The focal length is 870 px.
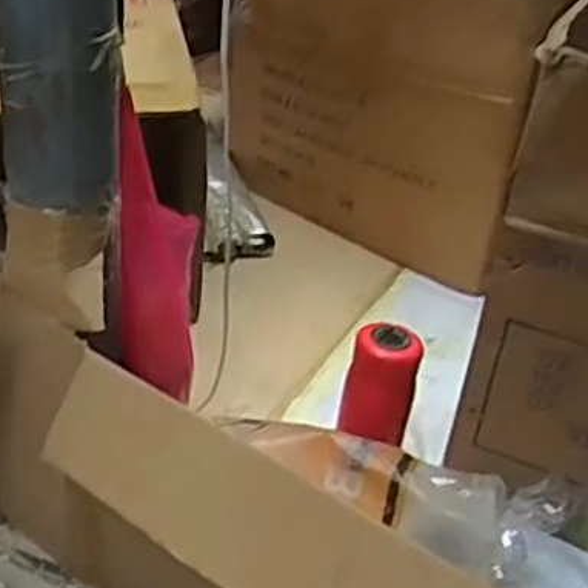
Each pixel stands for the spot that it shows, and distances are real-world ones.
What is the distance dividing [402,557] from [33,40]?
0.41 meters

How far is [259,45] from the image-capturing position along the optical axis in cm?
143.0

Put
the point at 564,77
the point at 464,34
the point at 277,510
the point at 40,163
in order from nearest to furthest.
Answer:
the point at 277,510 → the point at 40,163 → the point at 564,77 → the point at 464,34

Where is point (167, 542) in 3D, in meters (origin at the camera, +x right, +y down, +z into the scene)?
(-0.086, 0.169, 0.586)

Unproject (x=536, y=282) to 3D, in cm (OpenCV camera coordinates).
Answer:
(21.0, -1.0, 77.4)

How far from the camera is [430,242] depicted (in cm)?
132.4

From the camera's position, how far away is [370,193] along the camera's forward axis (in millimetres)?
1388

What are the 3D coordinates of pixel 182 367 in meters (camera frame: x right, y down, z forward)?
(-0.104, 0.068, 0.806)

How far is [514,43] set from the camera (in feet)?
3.70

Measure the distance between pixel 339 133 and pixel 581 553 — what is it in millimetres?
740

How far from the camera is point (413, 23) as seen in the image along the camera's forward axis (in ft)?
4.03

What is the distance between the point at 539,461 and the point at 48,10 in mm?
631

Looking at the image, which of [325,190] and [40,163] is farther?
[325,190]

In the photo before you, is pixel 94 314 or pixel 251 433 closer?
pixel 94 314

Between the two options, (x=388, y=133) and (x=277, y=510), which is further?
(x=388, y=133)

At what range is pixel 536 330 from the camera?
821 mm

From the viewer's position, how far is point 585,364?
2.657 feet

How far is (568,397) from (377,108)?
62.3 cm

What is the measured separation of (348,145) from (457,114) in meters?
0.22

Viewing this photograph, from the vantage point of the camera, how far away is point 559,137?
2.400ft

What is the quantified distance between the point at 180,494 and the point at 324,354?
545 mm

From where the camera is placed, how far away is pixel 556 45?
73.3cm

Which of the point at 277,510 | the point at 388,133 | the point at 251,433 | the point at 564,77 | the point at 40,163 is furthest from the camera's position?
the point at 388,133
